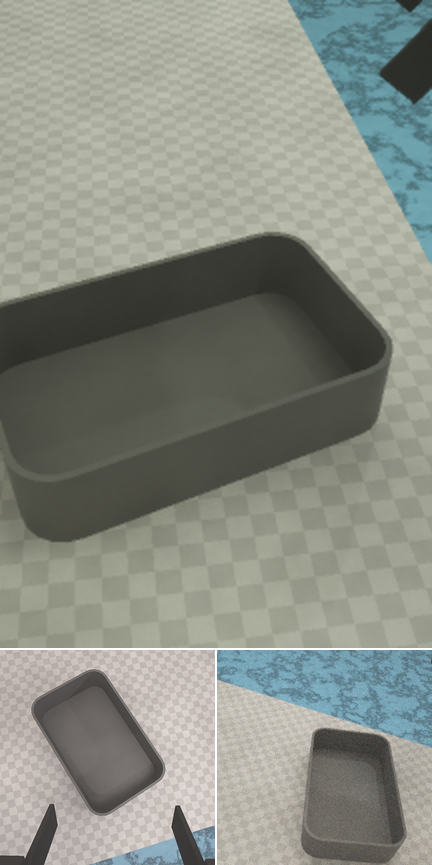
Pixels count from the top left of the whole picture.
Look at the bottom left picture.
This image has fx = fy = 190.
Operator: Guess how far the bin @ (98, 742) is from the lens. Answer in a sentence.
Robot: The depth is 38.9 centimetres.
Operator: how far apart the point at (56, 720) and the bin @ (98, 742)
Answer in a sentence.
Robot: I get 9.6 centimetres.
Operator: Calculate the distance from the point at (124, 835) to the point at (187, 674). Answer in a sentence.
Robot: I'd say 36.3 centimetres.
